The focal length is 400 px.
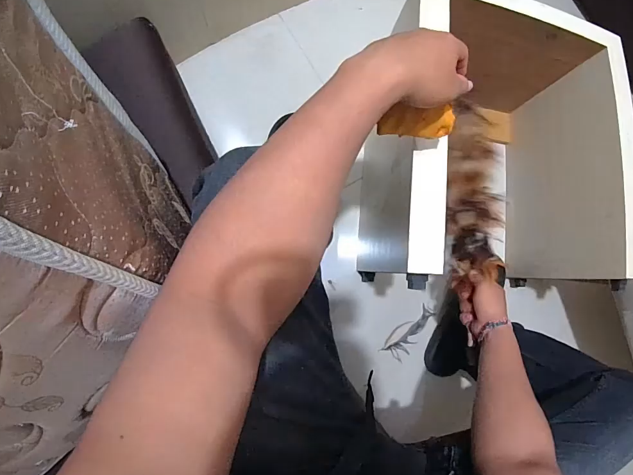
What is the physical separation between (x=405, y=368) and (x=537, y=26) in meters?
0.742

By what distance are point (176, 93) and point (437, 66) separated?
45.9 cm

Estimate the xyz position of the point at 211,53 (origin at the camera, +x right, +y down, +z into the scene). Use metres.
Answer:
(-0.273, -0.431, 0.863)

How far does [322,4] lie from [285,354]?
34.76 inches

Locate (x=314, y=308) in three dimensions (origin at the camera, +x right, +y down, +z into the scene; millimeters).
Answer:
(-3, 71, 395)

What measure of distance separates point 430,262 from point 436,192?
8.5 cm

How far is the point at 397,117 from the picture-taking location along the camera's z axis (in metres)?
0.385

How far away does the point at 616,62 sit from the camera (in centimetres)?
48.8

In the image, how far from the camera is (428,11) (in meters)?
0.478

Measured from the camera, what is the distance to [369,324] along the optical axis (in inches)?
33.02

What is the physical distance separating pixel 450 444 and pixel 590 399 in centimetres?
20.7

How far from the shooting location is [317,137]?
281mm

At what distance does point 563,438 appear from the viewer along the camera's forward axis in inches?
15.68

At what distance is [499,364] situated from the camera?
0.481 m

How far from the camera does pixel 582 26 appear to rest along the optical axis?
49.1 centimetres

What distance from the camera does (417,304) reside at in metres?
0.840

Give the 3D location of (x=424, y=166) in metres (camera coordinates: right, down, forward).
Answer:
(0.129, -0.086, 0.460)
